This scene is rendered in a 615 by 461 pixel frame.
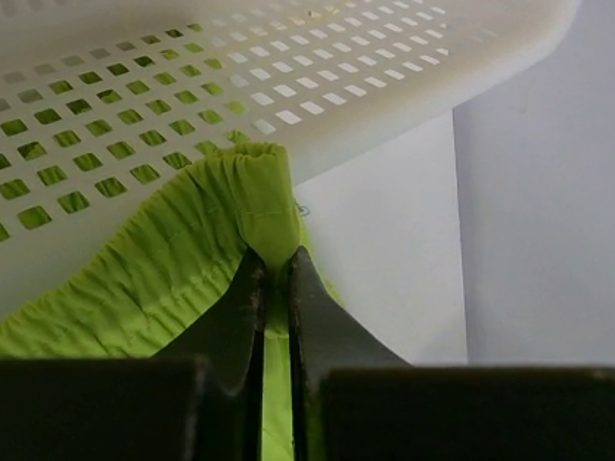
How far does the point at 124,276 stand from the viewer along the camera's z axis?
137 mm

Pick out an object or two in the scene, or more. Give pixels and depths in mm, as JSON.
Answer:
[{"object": "gathered elastic waistband", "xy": [149, 268], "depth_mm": 139}, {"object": "white basket", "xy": [105, 56], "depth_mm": 197}]

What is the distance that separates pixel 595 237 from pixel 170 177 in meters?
0.320

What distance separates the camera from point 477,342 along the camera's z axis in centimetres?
55.1

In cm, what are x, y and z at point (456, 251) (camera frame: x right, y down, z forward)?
(12.1, 1.7, 48.1)

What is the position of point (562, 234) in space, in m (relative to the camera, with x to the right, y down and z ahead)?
(0.173, 0.003, 0.401)

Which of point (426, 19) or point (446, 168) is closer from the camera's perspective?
point (426, 19)

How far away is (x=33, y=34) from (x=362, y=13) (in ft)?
0.430

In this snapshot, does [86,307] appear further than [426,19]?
No

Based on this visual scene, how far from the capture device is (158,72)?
0.634 ft

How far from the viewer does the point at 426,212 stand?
430 mm

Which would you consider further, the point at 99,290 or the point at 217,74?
the point at 217,74

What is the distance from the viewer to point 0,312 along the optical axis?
0.409 feet

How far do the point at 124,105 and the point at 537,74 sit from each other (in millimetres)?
265

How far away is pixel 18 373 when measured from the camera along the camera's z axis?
35 millimetres

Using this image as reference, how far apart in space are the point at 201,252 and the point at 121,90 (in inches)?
2.86

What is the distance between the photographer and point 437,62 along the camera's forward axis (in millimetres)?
218

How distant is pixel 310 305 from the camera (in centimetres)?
10.7
